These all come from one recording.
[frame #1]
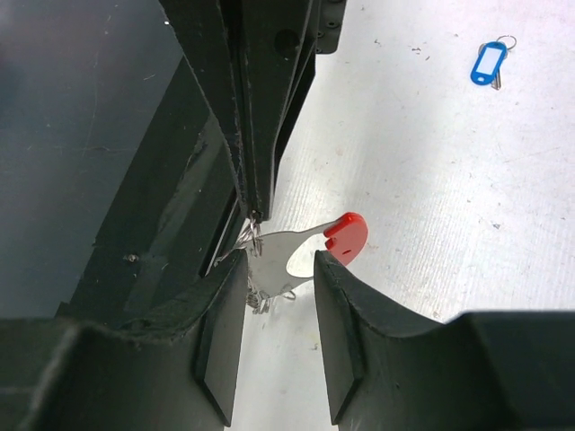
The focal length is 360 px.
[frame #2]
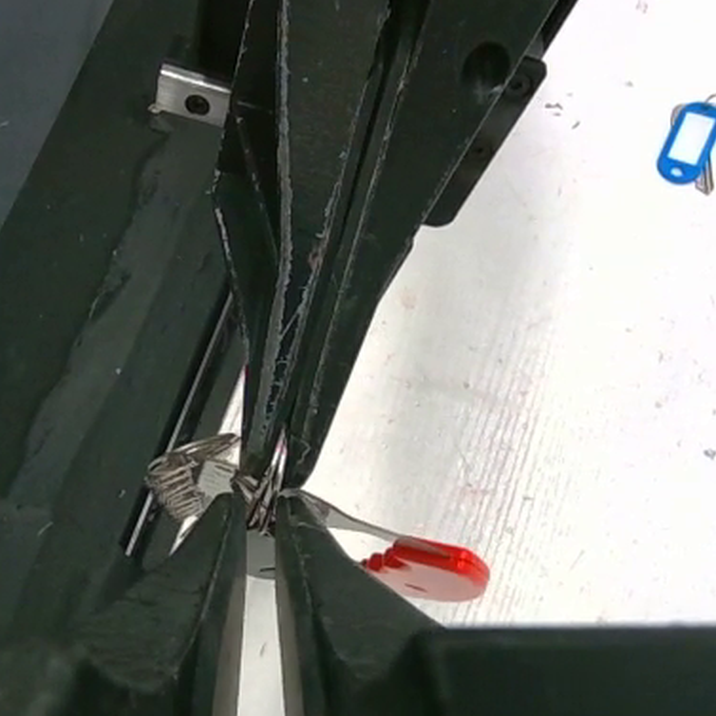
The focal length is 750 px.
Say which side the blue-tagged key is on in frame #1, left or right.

right

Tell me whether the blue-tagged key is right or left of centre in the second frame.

right

